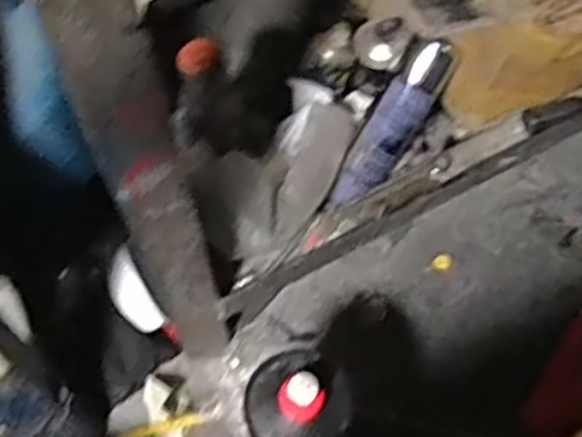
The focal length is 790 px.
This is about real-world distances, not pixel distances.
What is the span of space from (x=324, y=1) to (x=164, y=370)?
1.677ft

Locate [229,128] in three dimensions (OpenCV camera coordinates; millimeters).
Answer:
(-62, -91, 785)

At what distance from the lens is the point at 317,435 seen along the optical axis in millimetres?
571

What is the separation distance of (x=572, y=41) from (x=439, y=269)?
30.0cm

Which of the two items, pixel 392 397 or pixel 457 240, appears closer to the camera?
pixel 392 397

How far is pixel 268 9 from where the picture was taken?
3.361 feet

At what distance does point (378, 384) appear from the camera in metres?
0.773

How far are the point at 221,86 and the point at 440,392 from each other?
1.179ft

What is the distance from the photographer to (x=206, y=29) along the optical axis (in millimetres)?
1032

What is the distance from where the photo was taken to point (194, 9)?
102.2cm

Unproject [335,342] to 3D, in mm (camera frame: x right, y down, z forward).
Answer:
(43, 120, 787)

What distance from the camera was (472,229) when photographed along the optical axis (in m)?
0.908

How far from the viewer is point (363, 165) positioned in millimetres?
804

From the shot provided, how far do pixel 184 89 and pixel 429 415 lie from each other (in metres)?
0.384

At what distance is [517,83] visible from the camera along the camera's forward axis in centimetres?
78.5

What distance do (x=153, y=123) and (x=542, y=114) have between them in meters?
0.501

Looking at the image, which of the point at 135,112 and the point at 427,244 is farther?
the point at 427,244

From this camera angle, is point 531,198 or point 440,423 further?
point 531,198

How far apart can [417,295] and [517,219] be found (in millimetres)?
150

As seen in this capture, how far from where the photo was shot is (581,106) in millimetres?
814

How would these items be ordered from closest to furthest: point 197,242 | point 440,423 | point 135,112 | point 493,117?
point 135,112, point 197,242, point 440,423, point 493,117

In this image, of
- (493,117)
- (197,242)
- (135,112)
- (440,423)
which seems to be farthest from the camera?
(493,117)

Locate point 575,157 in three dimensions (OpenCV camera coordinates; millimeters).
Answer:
(334, -73, 951)
